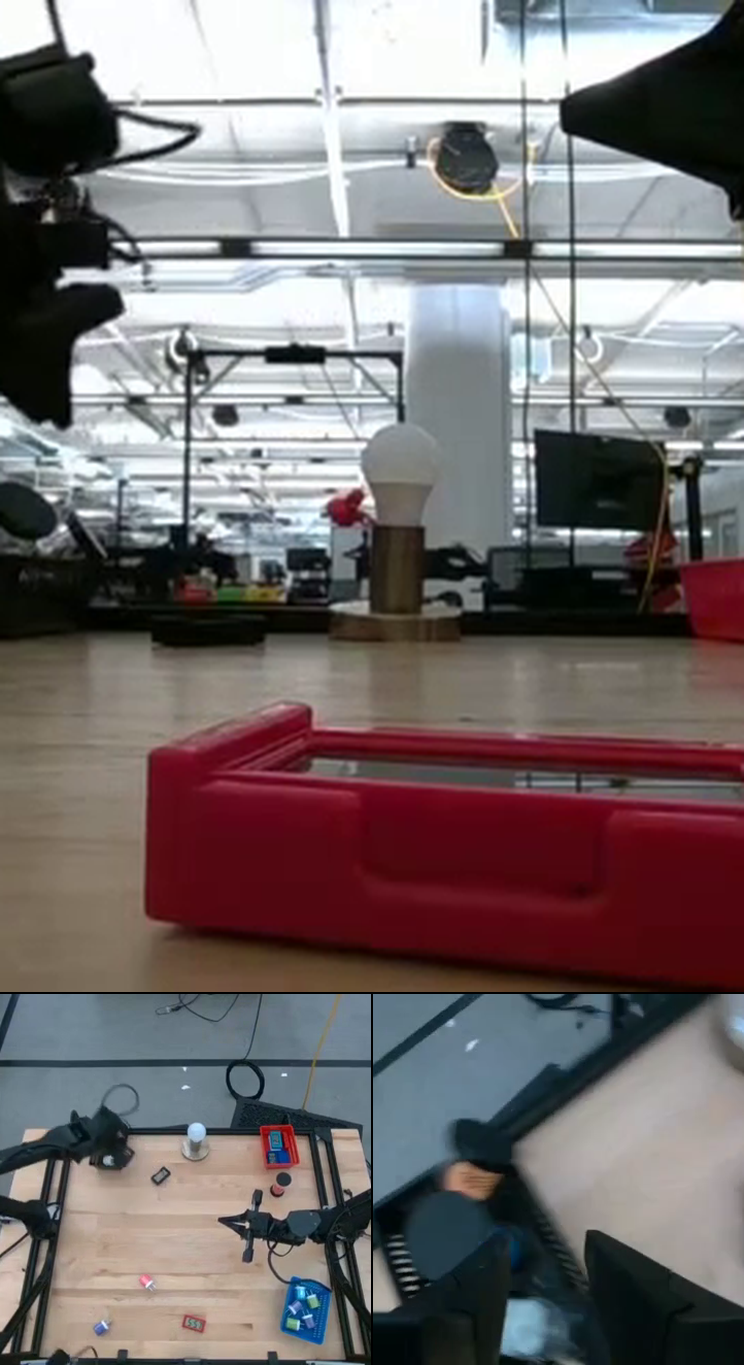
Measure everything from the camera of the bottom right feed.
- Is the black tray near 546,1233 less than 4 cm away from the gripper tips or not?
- No
